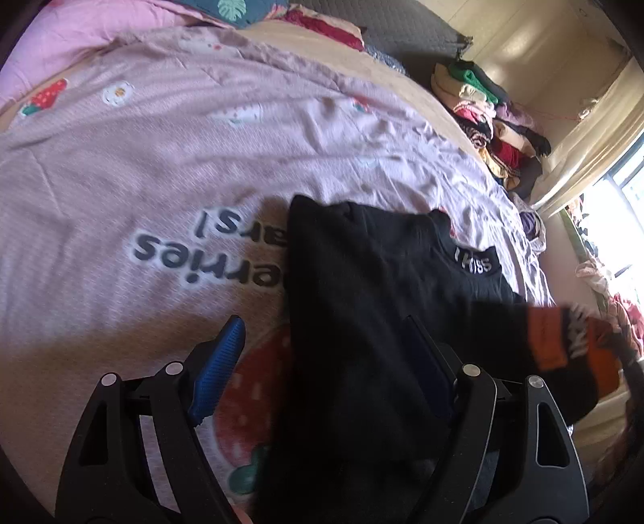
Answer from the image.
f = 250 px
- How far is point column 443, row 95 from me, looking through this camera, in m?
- The depth is 1.236 m.
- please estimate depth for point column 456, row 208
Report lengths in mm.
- Depth: 358 mm.
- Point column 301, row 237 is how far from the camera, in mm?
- I'd estimate 159 mm.
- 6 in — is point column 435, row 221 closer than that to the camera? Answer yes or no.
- no
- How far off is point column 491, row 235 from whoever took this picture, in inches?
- Maybe 15.5 in.
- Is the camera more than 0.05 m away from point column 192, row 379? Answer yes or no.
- yes
